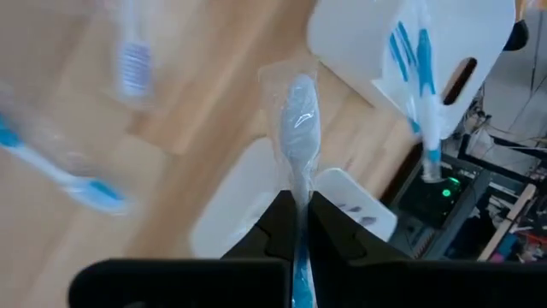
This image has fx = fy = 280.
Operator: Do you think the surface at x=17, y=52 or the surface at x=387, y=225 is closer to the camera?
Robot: The surface at x=17, y=52
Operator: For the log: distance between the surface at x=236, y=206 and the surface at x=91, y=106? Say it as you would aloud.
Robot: Fourteen centimetres
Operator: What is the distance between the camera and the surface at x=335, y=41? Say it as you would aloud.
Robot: Twenty centimetres
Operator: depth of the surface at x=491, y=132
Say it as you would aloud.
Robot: Three hundred seventeen centimetres
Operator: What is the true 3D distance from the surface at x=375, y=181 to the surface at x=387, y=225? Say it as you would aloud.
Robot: Twelve centimetres
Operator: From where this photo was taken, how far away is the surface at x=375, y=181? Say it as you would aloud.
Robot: Forty-three centimetres
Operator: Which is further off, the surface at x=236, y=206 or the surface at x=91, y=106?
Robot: The surface at x=236, y=206
